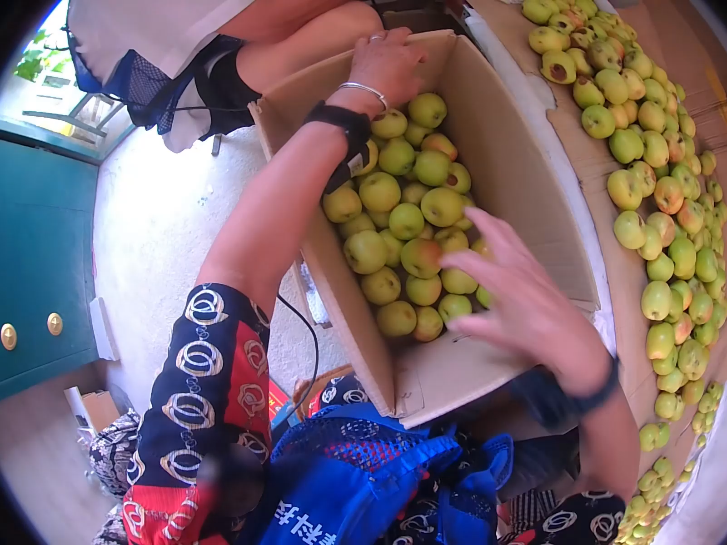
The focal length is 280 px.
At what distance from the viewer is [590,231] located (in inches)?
12.24

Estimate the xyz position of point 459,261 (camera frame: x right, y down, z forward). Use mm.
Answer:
(81, -9, 227)

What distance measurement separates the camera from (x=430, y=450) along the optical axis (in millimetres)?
204

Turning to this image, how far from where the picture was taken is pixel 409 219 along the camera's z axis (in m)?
0.41

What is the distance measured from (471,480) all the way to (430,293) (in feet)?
0.97

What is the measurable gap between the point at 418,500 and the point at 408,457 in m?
0.08

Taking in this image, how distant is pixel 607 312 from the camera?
31.6 centimetres

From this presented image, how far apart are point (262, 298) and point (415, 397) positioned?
0.654 ft

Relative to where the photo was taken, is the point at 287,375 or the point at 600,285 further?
the point at 287,375

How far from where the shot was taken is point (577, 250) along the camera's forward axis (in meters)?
0.25

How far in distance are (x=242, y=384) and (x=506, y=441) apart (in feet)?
1.47

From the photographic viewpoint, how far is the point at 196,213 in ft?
2.53

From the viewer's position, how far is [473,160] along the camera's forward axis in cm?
41.8

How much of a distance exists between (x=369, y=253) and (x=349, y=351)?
0.568ft

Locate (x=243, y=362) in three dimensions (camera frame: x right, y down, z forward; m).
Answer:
(-0.088, 0.064, 0.181)

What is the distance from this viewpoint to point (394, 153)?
1.312 feet

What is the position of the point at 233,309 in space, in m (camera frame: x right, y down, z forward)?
(-0.100, 0.028, 0.195)

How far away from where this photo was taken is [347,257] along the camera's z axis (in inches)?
16.46

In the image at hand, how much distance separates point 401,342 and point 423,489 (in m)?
0.30
